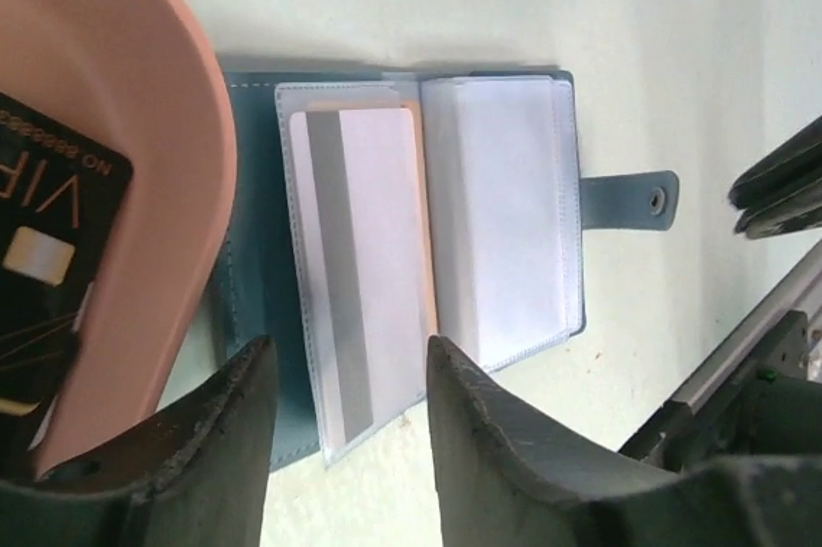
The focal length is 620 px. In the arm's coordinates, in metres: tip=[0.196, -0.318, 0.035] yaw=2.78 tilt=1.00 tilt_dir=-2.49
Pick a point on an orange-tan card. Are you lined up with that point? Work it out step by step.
Orange-tan card: pixel (364, 266)
Spot straight below the gripper: (327, 344)
Error right in the image: about 0.014 m
Error up in the image: about 0.019 m
Image right, in the arm's axes = (cos(yaw), sin(yaw)) = (cos(2.78), sin(2.78)) = (-0.935, 0.354)
Image up, in the arm's axes = (-sin(yaw), cos(yaw)) = (-0.354, -0.935)
Move = error right * image right + error up * image up = 0.014 * (-0.935, 0.354) + 0.019 * (-0.354, -0.935) = (-0.020, -0.013) m
Target = tip + move = (0.196, -0.318) + (-0.020, -0.013) = (0.176, -0.331) m
Distance to move = sqrt((-0.020)^2 + (-0.013)^2) = 0.024 m
Lined up (within 0.02 m)? 0.024 >= 0.02, so no
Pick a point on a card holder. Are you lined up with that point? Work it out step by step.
Card holder: pixel (500, 201)
Spot straight below the gripper: (327, 344)
Error right in the image: about 0.075 m
Error up in the image: about 0.038 m
Image right, in the arm's axes = (cos(yaw), sin(yaw)) = (cos(2.78), sin(2.78)) = (-0.935, 0.354)
Image up, in the arm's axes = (-sin(yaw), cos(yaw)) = (-0.354, -0.935)
Move = error right * image right + error up * image up = 0.075 * (-0.935, 0.354) + 0.038 * (-0.354, -0.935) = (-0.084, -0.009) m
Target = tip + move = (0.196, -0.318) + (-0.084, -0.009) = (0.112, -0.327) m
Distance to move = sqrt((-0.084)^2 + (-0.009)^2) = 0.084 m
Lined up (within 0.02 m)? 0.084 >= 0.02, so no
